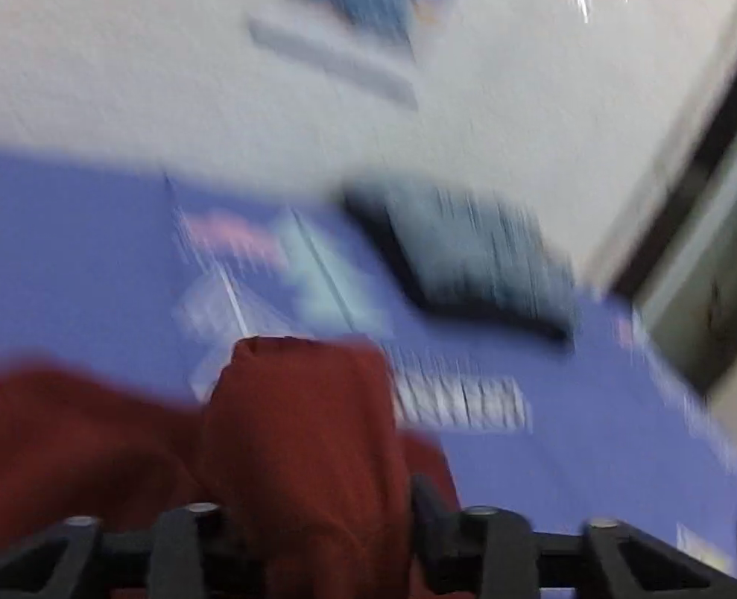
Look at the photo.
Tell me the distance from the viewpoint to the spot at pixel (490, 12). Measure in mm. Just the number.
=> 568
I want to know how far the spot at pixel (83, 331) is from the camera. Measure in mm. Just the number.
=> 271
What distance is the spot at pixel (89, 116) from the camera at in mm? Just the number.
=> 469
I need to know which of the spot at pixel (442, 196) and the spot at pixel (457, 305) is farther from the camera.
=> spot at pixel (442, 196)
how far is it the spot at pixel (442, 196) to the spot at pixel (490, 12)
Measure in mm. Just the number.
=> 228
